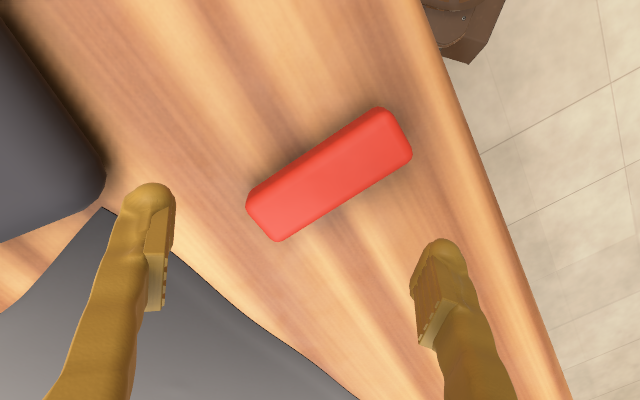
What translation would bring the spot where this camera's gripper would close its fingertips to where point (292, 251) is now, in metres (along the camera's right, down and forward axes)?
(-0.011, 0.016, 0.070)

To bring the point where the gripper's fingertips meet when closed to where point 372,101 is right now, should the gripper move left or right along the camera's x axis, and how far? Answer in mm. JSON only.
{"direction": "right", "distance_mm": 35}

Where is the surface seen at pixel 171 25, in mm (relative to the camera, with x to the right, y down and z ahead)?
(-69, -81, 148)

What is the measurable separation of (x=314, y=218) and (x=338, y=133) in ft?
0.151

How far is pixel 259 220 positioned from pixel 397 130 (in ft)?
0.272

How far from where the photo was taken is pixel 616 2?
2.742ft

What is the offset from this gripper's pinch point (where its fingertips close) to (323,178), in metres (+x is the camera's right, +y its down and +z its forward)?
(0.009, -0.028, 0.025)

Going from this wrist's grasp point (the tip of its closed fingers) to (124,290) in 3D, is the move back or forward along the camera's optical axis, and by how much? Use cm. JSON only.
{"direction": "back", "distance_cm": 5.8}

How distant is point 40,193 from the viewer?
0.452ft

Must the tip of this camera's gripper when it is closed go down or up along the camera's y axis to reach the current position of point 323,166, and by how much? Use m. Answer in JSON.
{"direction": "up", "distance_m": 0.034}

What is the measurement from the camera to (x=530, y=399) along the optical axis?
0.288 metres

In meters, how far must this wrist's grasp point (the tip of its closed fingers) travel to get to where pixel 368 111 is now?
0.076

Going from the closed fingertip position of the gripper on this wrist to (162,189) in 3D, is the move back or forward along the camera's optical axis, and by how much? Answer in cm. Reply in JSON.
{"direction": "back", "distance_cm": 2.3}

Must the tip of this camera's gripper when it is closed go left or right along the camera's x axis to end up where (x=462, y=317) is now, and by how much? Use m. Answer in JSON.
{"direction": "right", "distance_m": 0.051}

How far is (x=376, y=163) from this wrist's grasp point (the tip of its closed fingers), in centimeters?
5.5

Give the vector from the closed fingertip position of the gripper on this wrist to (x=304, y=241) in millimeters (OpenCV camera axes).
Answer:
(-3, 9, 67)

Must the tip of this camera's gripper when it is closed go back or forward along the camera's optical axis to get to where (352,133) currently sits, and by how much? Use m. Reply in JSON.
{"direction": "forward", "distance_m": 0.019}

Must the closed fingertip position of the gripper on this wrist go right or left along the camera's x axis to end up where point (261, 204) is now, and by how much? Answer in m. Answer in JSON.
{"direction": "left", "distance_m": 0.023}

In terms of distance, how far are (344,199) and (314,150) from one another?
0.030 metres

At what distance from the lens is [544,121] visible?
0.957 m
